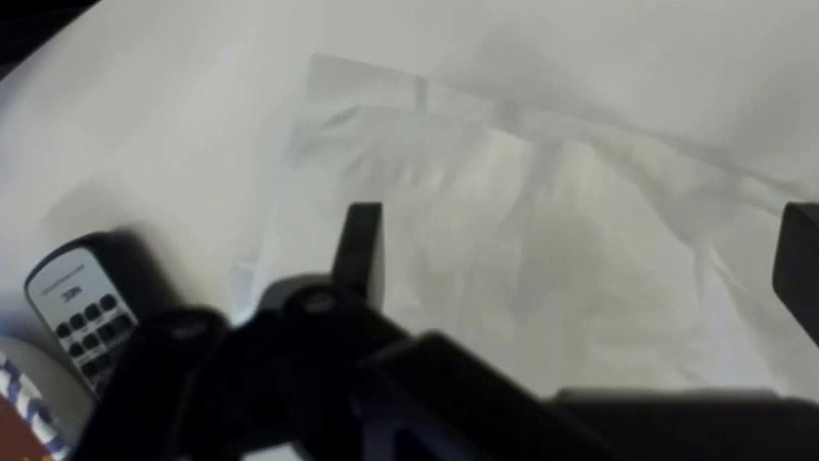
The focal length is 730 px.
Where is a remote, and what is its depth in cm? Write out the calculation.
Position in the image: (97, 287)
Edge pixels: (56, 338), (156, 266)
Size in pixels = √((156 - 56)² + (338 - 266)²) = 123 px
Physical size ≈ 4.6 cm
Depth = focal length × physical size / size in pixels = 730 × 4.6 / 123 = 27.3 cm
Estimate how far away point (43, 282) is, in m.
0.27
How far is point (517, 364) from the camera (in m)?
0.22
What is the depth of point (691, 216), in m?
0.19
